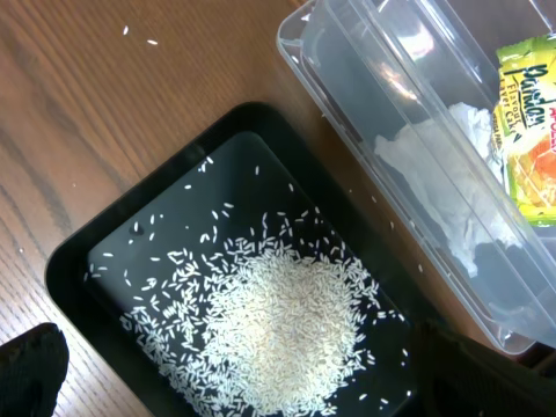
Please report the distance between the lens and the snack wrapper. -> ~10.1 inches
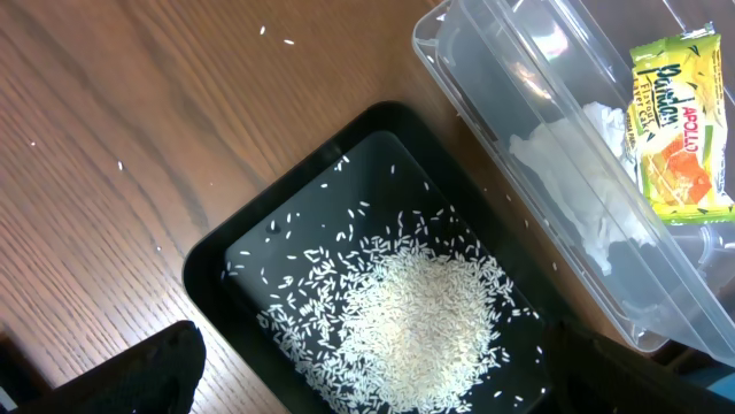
Please report the distance between the lens and the snack wrapper. -> ~10.1 inches
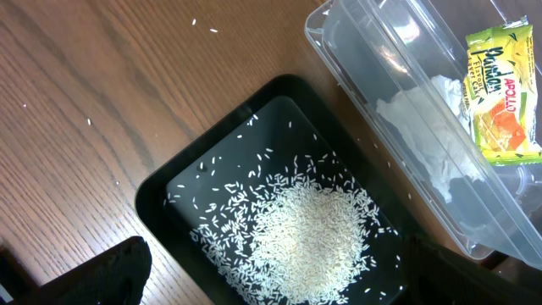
Please report the distance between the lens and the snack wrapper. -> ~10.0 inches
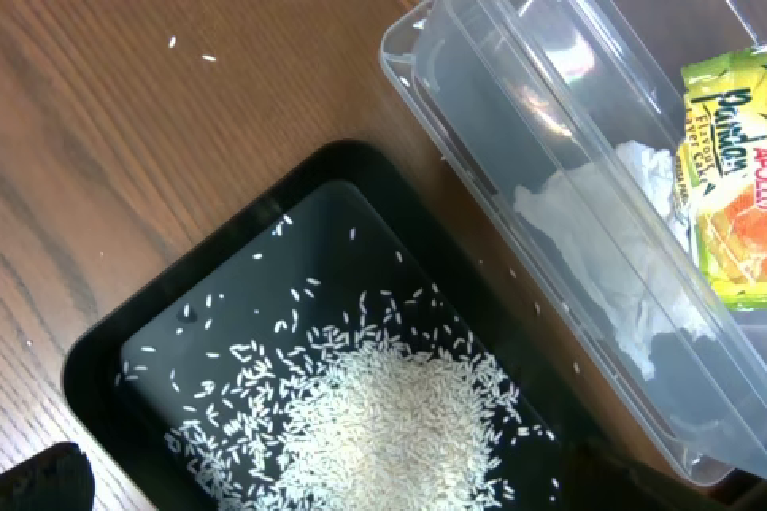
Please report the distance between the lens and the snack wrapper. -> ~10.1 inches
